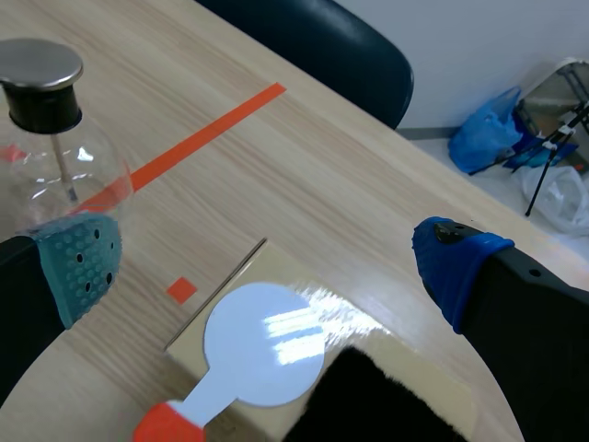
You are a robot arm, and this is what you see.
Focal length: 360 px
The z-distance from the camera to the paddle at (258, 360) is 19.7 centimeters.
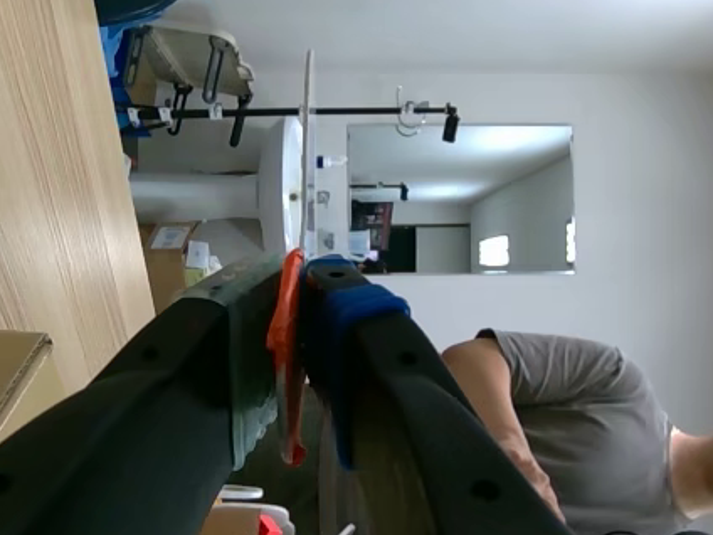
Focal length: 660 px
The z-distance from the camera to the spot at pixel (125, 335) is 53.1 centimeters.
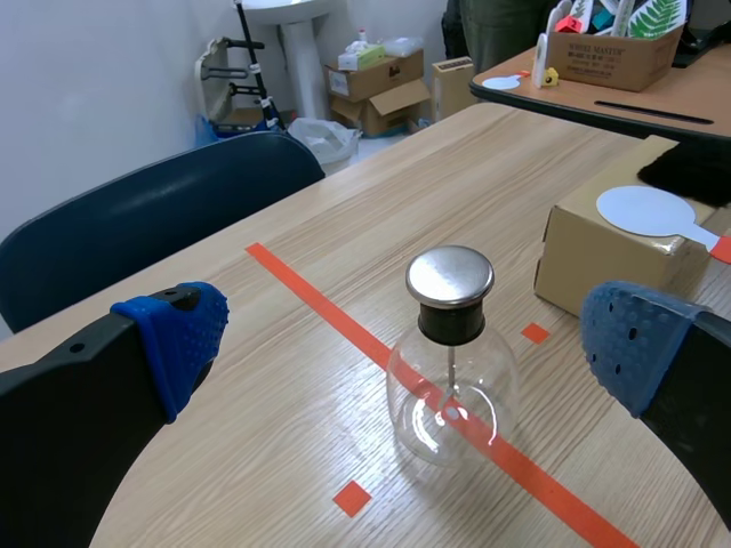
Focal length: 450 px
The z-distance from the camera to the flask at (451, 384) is 27.8 centimeters.
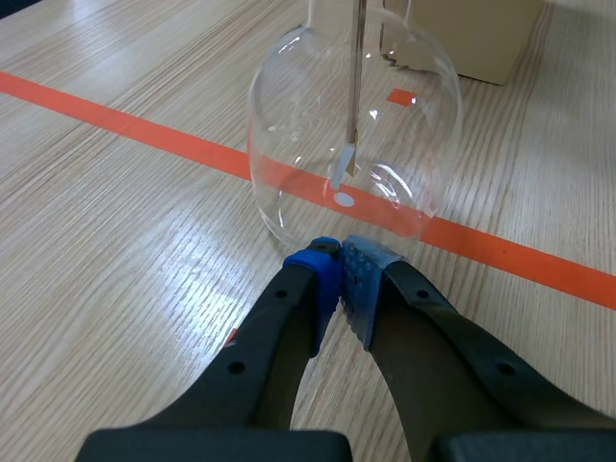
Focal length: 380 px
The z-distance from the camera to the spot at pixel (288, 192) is 21.0 centimeters.
